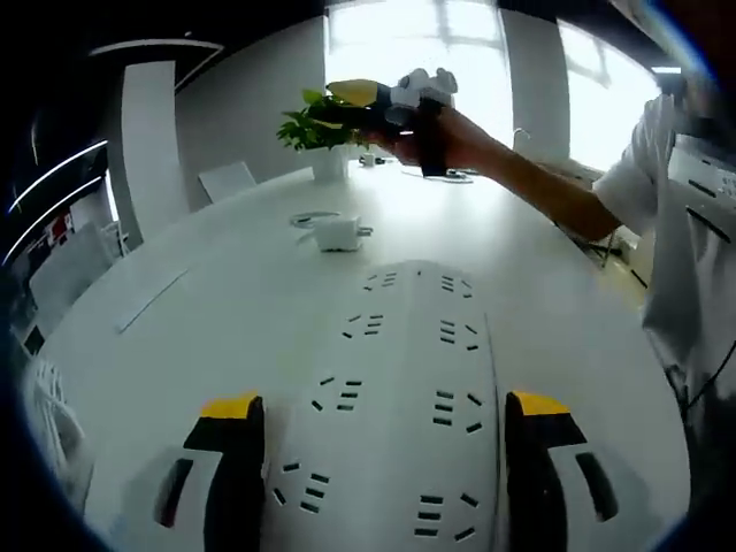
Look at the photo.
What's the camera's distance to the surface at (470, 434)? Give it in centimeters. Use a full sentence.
The distance from the camera to the surface at (470, 434) comes out to 7.9 centimeters.
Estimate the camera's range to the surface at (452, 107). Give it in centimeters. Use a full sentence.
The estimated depth of the surface at (452, 107) from the camera is 23.7 centimeters.
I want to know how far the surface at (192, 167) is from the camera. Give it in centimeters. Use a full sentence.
The estimated depth of the surface at (192, 167) from the camera is 225.6 centimeters.
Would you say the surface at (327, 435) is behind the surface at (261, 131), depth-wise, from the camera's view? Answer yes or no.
No.
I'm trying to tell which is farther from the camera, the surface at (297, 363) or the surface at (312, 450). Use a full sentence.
From the camera's viewpoint, the farther of the surface at (297, 363) and the surface at (312, 450) is the surface at (297, 363).
